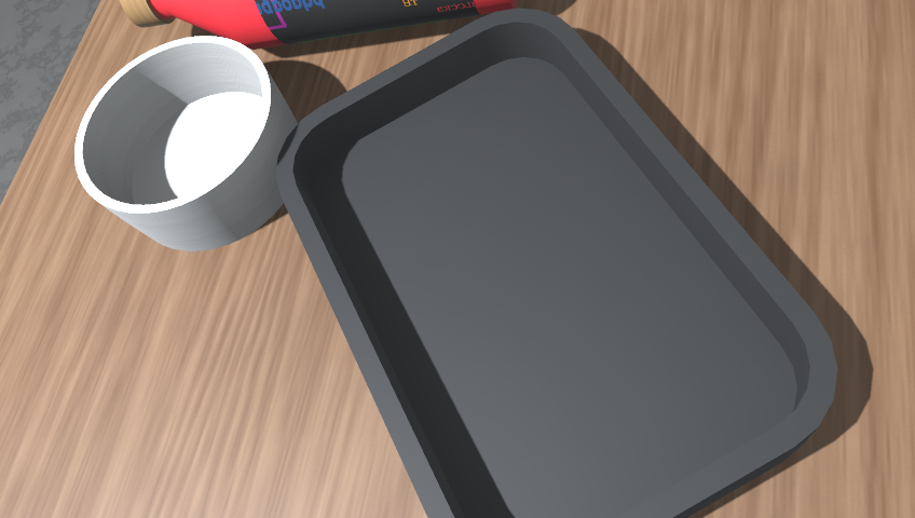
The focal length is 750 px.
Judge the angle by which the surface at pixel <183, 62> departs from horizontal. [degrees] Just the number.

88

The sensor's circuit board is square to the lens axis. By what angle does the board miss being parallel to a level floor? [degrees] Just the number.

29

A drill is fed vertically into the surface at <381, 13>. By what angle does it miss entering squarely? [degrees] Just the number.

82

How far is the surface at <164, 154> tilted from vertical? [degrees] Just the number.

90

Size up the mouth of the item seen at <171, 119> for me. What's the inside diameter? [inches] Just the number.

3.2

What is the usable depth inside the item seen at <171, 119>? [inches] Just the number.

1.3

